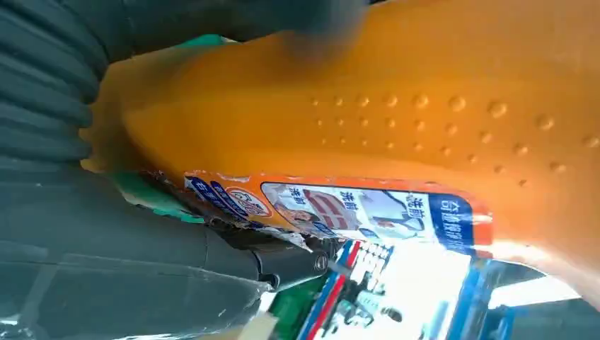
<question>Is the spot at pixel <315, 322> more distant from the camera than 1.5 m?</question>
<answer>yes</answer>
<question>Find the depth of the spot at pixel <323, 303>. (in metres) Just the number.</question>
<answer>2.53</answer>
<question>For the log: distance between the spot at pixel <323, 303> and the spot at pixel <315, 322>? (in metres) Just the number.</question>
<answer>0.16</answer>
